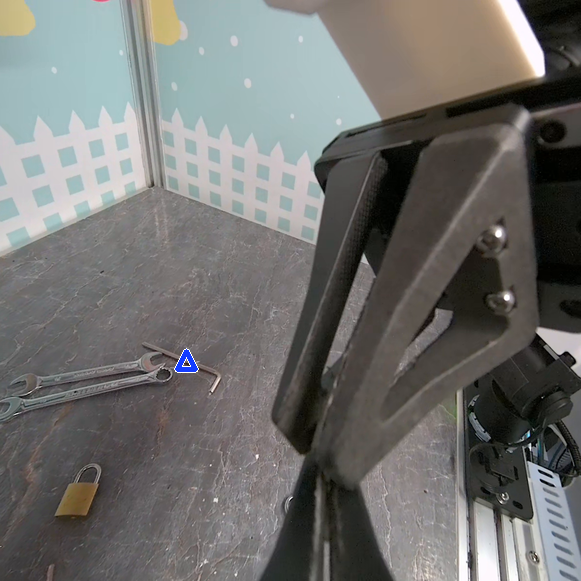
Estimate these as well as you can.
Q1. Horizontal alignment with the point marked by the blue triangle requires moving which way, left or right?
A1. Left

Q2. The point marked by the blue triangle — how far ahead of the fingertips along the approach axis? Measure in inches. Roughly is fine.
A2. 11 inches

